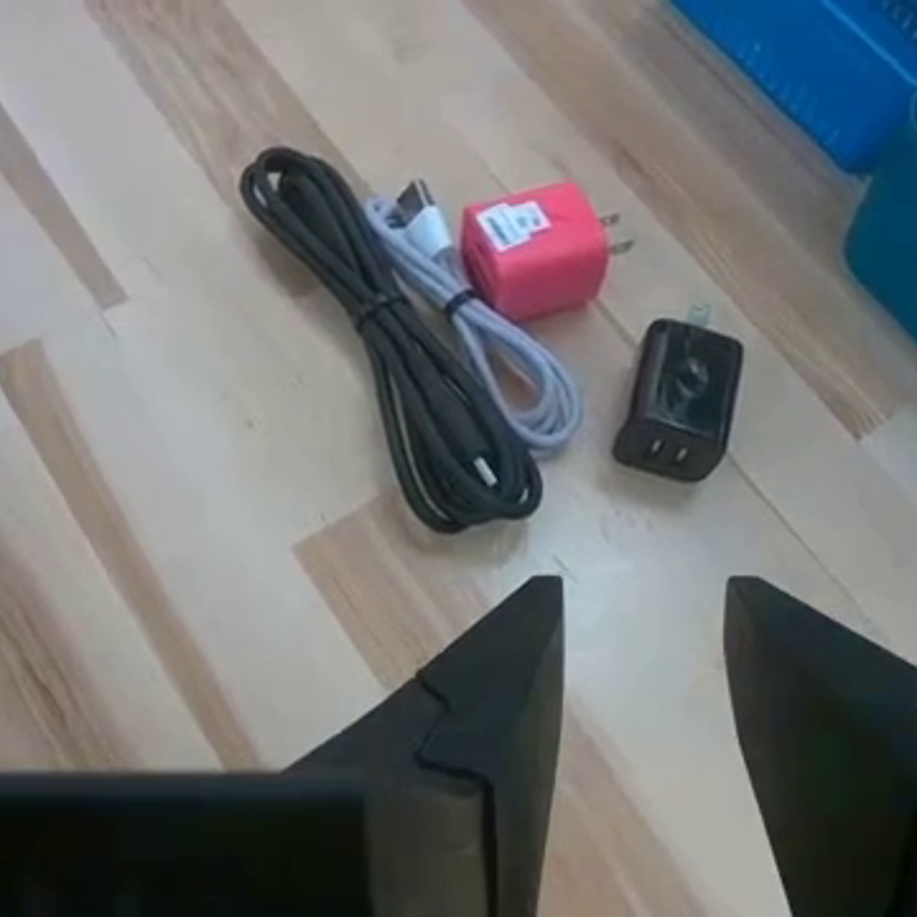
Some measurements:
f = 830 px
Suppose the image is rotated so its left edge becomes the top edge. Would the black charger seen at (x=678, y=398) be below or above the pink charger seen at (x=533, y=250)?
Below

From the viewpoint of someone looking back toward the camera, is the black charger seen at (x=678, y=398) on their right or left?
Left

